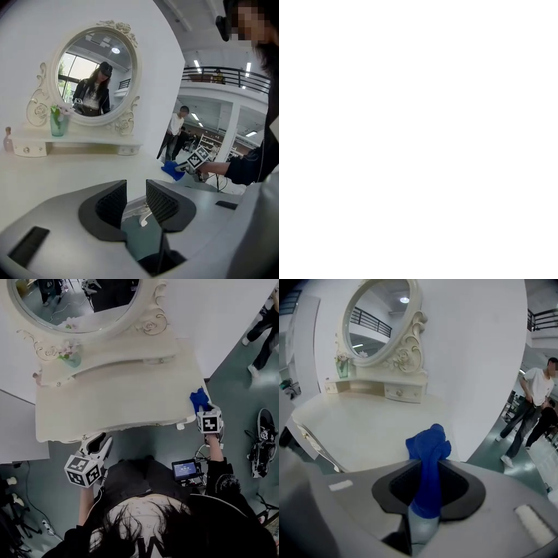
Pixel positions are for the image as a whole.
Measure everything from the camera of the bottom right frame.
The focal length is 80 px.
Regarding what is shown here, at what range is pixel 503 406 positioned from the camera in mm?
383

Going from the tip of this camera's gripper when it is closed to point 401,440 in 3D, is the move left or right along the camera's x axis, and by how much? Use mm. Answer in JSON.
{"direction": "left", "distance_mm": 52}

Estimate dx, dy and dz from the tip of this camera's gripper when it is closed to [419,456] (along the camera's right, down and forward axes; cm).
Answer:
(-0.7, -0.2, -0.4)

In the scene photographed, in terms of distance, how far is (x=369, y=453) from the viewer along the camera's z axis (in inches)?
6.59

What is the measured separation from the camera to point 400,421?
26.0 centimetres

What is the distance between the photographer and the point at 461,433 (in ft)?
1.88

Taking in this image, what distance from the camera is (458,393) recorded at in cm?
40.6

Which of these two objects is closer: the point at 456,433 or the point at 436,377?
the point at 436,377

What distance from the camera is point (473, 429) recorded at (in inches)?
20.95

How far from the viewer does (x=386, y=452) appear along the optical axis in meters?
0.17

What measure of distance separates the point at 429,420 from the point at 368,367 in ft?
1.55

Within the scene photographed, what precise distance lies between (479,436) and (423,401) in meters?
0.56

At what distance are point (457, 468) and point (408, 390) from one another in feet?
1.03

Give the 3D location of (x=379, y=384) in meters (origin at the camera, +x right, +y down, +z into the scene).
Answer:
(-0.227, -0.193, 0.440)

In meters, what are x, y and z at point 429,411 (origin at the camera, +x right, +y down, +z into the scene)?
(0.043, -0.027, 0.318)

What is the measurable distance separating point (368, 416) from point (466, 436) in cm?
65.1

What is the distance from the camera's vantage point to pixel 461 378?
35.8 centimetres

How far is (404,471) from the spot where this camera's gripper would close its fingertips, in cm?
4.0

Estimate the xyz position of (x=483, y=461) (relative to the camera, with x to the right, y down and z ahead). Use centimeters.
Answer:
(112.6, 78.1, 110.2)

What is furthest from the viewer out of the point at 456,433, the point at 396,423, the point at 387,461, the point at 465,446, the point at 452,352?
the point at 465,446

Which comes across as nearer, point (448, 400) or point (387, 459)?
point (387, 459)

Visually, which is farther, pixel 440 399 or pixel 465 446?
pixel 465 446

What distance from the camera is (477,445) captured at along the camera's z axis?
2.044 ft

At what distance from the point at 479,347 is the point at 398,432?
0.50m

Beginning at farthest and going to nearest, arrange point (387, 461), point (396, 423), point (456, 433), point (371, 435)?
point (456, 433) → point (396, 423) → point (371, 435) → point (387, 461)

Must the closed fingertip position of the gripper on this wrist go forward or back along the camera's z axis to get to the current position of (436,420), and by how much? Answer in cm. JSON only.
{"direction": "forward", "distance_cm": 16.9}

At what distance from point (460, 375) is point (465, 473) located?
429 millimetres
